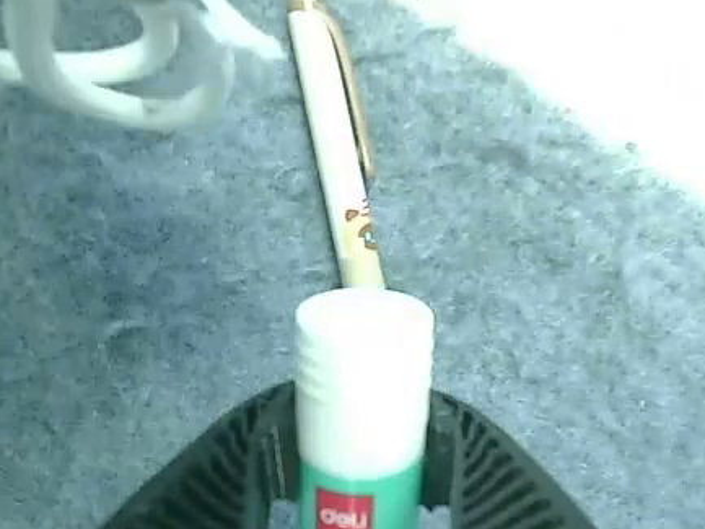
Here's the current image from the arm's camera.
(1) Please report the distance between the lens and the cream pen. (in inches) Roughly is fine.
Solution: 7 inches
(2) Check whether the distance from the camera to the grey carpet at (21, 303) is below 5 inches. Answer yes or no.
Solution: no
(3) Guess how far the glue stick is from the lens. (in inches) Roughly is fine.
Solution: 4 inches
